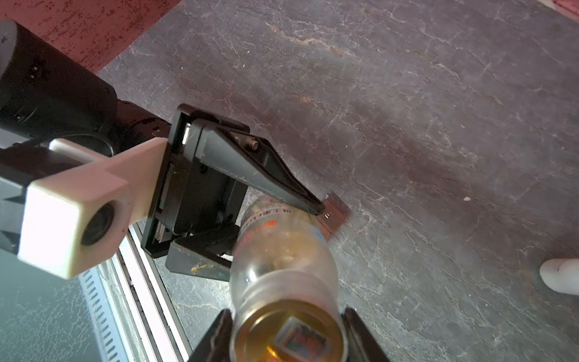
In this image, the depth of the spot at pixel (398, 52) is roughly 41.2 cm.
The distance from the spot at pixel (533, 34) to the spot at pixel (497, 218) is 26.5 cm.
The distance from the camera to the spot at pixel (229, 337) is 8.7 cm.
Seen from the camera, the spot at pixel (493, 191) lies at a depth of 33.0 cm.
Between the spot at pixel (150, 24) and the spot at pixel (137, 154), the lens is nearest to the spot at pixel (137, 154).
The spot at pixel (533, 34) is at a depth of 37.3 cm.
